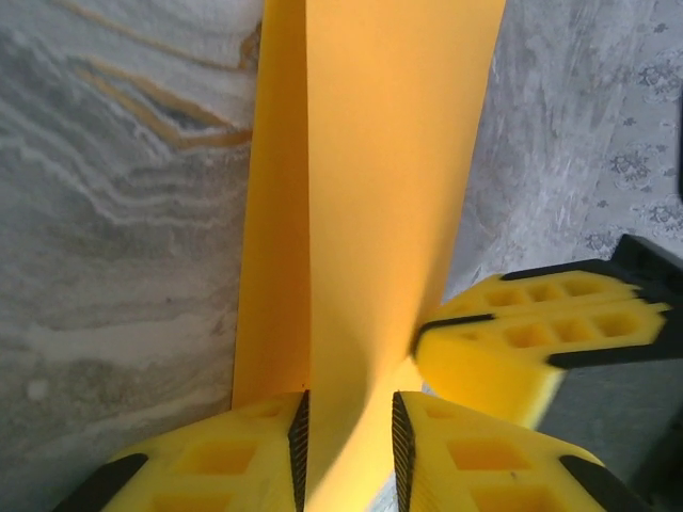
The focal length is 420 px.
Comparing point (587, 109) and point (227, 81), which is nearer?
point (227, 81)

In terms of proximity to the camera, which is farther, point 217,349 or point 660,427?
point 660,427

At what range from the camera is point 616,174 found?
0.566m

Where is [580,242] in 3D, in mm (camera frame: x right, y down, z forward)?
(344, -21, 613)

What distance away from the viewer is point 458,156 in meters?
0.133

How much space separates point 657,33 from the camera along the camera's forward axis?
51.6cm

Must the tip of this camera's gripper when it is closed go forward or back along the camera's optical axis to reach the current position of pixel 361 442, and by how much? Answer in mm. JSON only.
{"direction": "forward", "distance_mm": 29}

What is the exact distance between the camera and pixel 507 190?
203mm

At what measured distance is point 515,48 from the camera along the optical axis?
155 mm

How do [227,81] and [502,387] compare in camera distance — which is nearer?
[227,81]

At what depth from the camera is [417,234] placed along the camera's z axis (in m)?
0.118

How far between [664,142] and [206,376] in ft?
2.108

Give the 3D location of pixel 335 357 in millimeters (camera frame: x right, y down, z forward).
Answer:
(-3, 23, 97)

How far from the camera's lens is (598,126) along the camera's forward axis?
0.403 metres

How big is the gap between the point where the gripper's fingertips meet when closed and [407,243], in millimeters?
46

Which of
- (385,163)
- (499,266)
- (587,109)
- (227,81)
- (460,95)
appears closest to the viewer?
(227,81)

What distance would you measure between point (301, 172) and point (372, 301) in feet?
0.136

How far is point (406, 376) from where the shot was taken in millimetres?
136

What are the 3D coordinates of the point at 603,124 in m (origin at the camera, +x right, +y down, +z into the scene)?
(0.272, -0.140, 0.440)

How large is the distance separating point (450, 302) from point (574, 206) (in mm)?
379

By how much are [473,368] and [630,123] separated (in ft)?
1.912

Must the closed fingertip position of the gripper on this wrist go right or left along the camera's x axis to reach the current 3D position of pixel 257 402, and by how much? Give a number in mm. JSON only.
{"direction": "left", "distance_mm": 19}

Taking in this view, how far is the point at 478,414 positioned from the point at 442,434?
0.011 m

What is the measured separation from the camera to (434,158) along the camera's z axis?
0.116 m

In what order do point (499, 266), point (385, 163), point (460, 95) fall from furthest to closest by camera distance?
point (499, 266), point (460, 95), point (385, 163)

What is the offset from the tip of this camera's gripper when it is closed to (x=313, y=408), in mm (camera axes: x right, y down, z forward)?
(-9, -1, 2)

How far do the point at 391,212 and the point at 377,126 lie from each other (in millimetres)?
22
